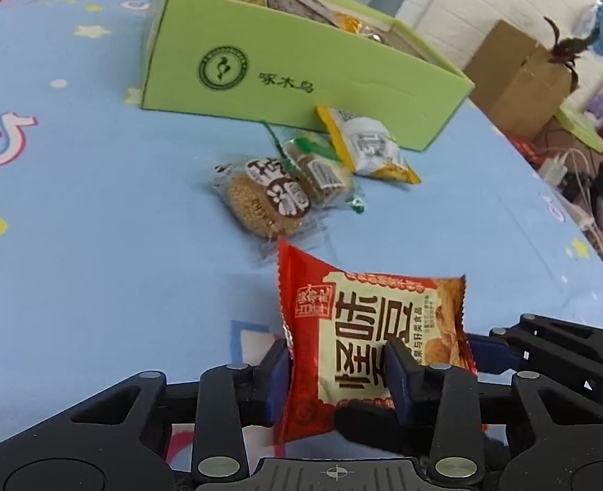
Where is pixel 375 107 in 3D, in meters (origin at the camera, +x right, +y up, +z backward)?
(0.062, 0.120, -0.330)

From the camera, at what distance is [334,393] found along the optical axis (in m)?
0.146

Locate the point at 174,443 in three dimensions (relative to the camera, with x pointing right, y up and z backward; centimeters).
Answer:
(-5.0, -7.3, -13.4)

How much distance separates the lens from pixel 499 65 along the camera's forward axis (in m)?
0.849

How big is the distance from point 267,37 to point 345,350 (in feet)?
0.699

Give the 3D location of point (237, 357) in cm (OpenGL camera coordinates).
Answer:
(-2.9, -4.9, -17.4)

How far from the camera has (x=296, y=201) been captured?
0.219 m

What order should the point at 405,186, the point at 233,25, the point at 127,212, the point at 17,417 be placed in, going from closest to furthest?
1. the point at 17,417
2. the point at 127,212
3. the point at 233,25
4. the point at 405,186

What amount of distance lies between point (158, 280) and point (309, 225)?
9.5cm

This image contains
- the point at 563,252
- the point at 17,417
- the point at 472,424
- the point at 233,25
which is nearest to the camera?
the point at 472,424

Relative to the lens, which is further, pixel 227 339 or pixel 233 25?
pixel 233 25

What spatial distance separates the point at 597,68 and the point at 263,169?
1.472 meters

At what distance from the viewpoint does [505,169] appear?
0.495m

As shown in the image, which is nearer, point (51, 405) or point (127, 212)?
point (51, 405)

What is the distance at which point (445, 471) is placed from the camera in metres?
0.057

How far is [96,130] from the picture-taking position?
231mm

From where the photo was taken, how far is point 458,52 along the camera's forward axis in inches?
35.47

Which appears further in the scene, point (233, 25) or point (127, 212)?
point (233, 25)

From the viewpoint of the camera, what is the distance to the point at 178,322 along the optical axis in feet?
0.570

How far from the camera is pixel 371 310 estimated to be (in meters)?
0.155

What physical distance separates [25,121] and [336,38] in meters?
0.224

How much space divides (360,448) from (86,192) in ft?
0.625

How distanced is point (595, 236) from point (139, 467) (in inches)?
38.28
